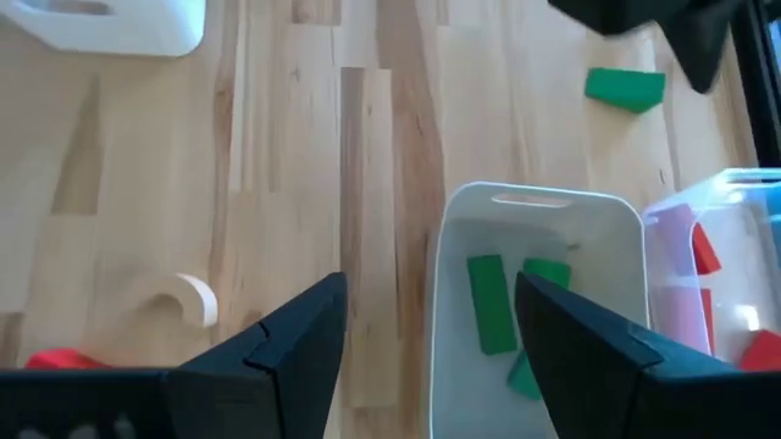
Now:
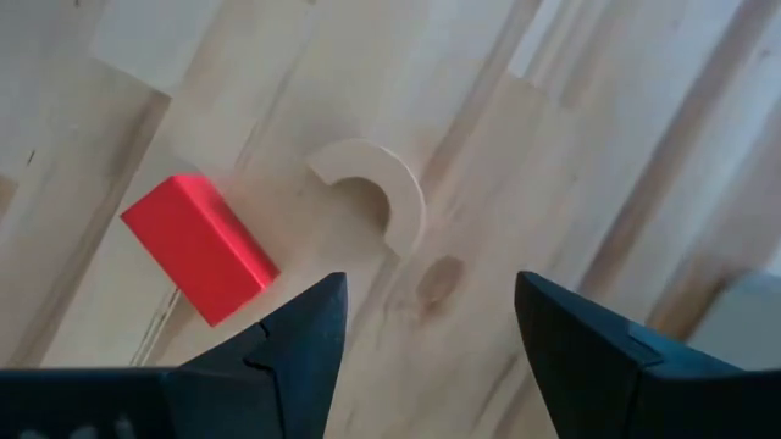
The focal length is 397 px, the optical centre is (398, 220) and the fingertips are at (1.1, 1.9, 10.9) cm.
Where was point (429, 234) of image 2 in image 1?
[230, 306]
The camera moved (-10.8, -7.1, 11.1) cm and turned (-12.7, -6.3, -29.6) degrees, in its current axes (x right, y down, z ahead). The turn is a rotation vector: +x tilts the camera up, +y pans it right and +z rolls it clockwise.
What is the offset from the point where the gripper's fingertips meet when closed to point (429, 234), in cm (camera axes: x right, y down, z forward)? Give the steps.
Match in image 1: (230, 306)
Lens distortion: small
Corrected for the turn = (230, 306) rotated by (12.7, 6.3, 29.6) degrees = (280, 140)
Parallax in x = 280 - 429 = -149 px
Pixels from centre = 280 - 398 = -118 px
Depth = (focal length * move right - pixels from centre * move ahead) / parallax = (397 * (-10.8) - (-118) * 11.1) / (-149) = (-4287.6 - (-1309.8)) / (-149) = -2977.8 / (-149) = 20.0 cm
Right of the camera = (x - centre x) * depth / focal length = (429 - 398) * 20.0 / 397 = 1.6 cm
Down from the camera = (y - centre y) * depth / focal length = (234 - 220) * 20.0 / 397 = 0.7 cm
From the fingertips = (right, down, depth) - fingertips = (1.6, 0.7, 20.0) - (1.1, 1.9, 10.9) = (0.5, -1.2, 9.1) cm
Between the fingers? no
